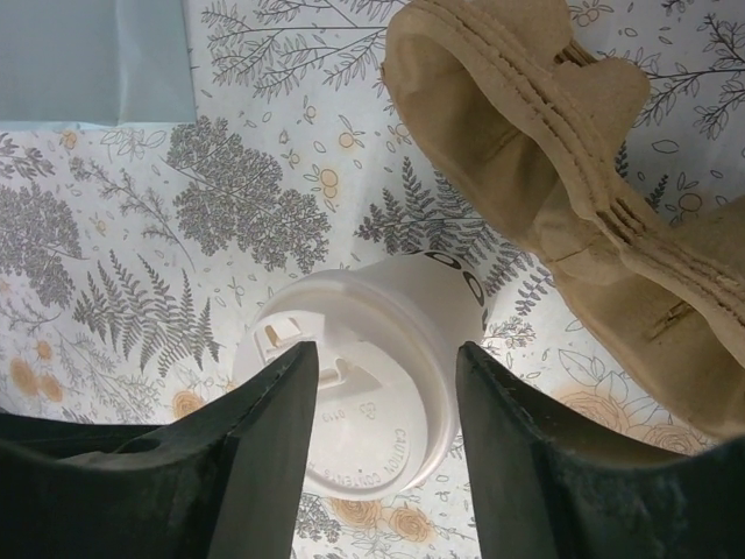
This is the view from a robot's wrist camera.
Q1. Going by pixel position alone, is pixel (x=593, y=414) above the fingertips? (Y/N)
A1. N.

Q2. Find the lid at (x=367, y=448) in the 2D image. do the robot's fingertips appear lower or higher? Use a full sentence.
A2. In the 2D image, the robot's fingertips appear higher than the lid at (x=367, y=448).

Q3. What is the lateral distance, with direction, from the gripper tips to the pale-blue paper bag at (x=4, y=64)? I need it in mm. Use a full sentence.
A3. Lining my fingers up with the pale-blue paper bag at (x=4, y=64) takes a sideways move of 167mm to the left.

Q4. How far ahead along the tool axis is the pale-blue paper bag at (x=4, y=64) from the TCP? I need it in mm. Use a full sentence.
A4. Ignoring sideways offset, the pale-blue paper bag at (x=4, y=64) is ahead of the fingertips along the gripper's pointing direction by 131mm.

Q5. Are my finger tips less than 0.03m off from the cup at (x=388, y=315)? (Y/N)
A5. Y

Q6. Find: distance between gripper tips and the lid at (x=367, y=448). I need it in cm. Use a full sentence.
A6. Right now, the lid at (x=367, y=448) is 4.9cm from the gripper tips.

